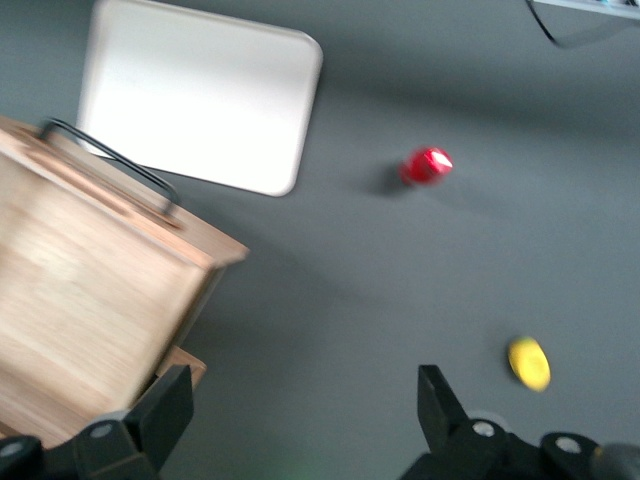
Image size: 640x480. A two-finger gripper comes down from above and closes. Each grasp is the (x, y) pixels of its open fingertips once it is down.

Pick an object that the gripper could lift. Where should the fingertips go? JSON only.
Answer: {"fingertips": [[419, 144], [437, 187]]}

